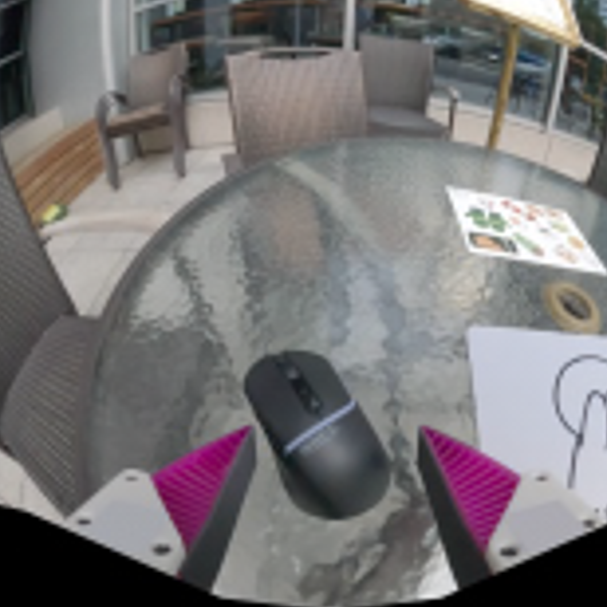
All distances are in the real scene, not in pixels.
The distance of point <143, 534> from point <167, 313> is about 24 centimetres.
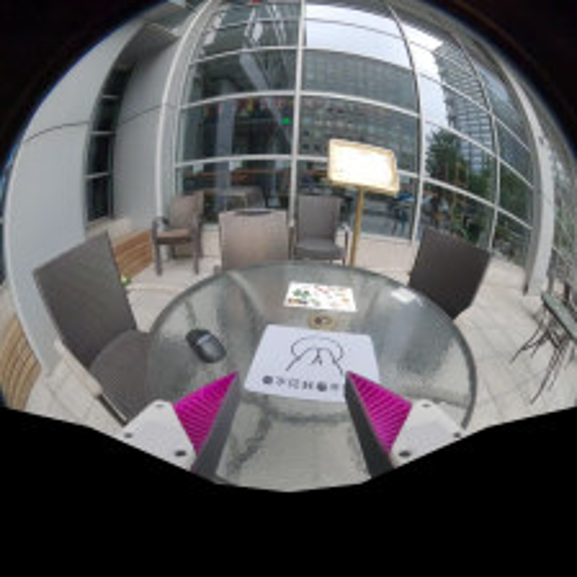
The distance of point <336, 287> from point <181, 297> is about 53 centimetres.
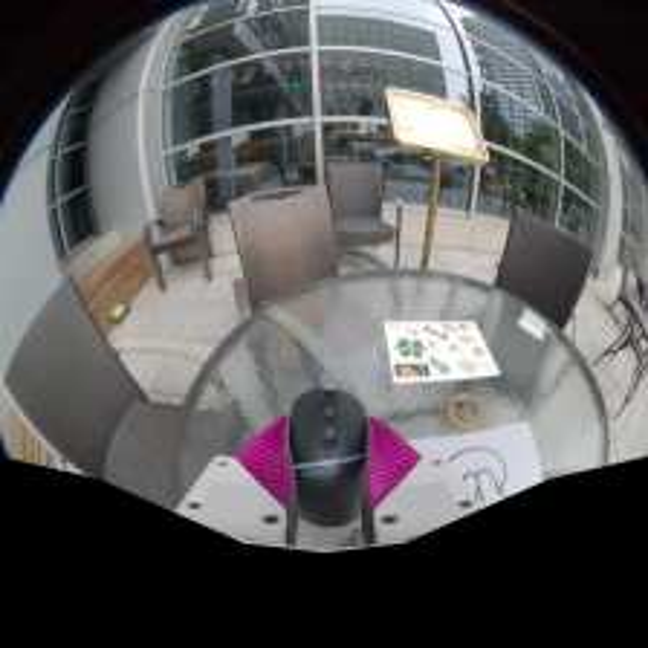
The distance of point <455, 198> from point <380, 206> is about 117 centimetres.
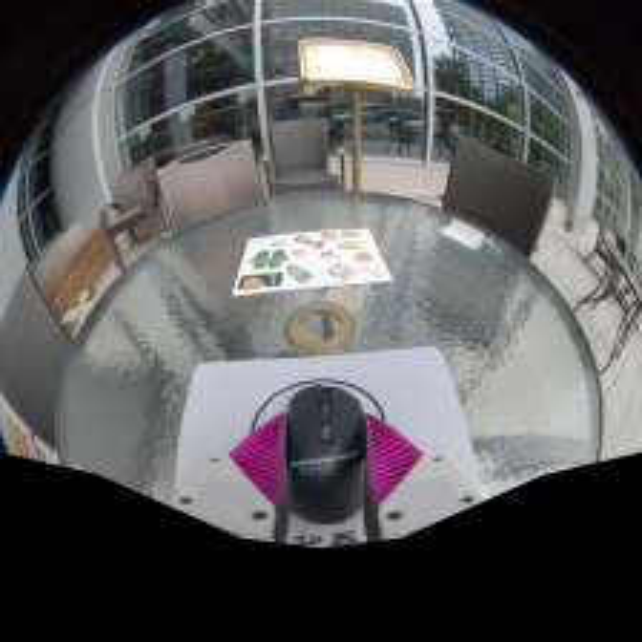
The distance of point <439, 270> from point <236, 345> is about 30 centimetres.
